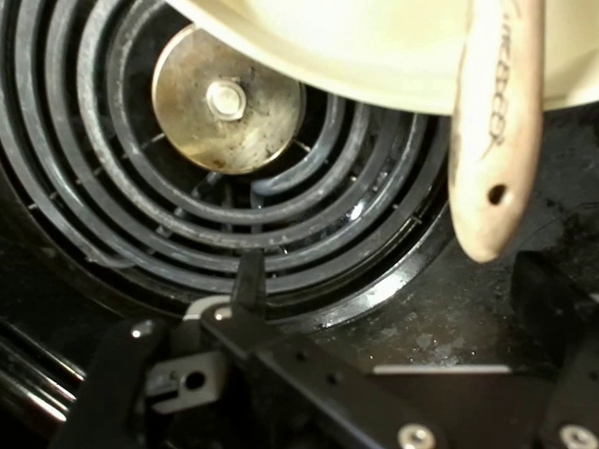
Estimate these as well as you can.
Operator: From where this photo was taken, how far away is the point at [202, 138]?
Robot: 190 mm
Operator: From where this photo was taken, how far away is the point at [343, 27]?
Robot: 164 mm
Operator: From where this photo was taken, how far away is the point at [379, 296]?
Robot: 226 mm
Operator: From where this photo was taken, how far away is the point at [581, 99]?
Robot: 133 mm
